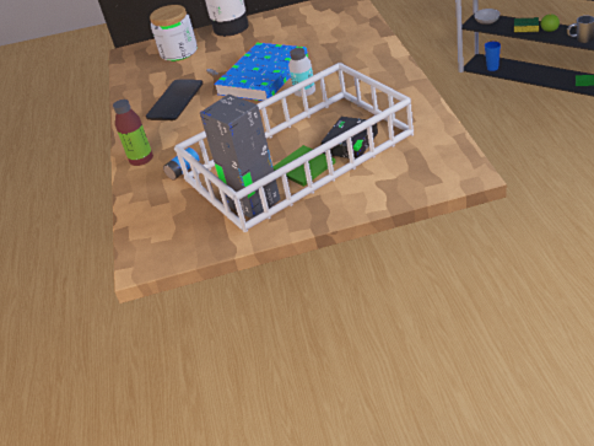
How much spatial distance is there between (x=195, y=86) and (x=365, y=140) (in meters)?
0.470

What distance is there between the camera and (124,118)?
139.3cm

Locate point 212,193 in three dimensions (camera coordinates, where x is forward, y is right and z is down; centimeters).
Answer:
(130.0, -14.4, -5.1)

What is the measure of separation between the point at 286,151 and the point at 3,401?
1.423 m

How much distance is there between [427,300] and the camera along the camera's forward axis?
2.321 meters

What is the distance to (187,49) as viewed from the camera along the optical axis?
175.3 cm

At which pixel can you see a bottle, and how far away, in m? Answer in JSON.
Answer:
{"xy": [131, 134], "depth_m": 1.409}

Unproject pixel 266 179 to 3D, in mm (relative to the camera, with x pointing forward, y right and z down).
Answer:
(1219, -48, -69)

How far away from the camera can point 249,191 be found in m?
1.208

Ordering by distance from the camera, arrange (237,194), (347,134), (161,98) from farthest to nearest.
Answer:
1. (161,98)
2. (347,134)
3. (237,194)

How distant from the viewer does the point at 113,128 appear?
1578mm

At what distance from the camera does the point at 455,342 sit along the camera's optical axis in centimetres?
217.9

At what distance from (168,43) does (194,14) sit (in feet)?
1.281

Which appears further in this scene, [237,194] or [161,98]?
[161,98]

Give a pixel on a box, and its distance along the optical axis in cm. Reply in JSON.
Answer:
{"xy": [356, 141], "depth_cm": 134.1}

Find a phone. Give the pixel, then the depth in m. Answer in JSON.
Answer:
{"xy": [174, 100], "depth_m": 1.609}

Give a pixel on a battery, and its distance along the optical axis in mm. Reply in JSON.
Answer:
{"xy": [176, 166], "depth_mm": 1379}

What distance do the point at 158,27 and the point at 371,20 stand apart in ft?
1.606

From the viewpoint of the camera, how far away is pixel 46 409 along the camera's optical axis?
2.258 metres

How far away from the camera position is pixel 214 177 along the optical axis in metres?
1.245
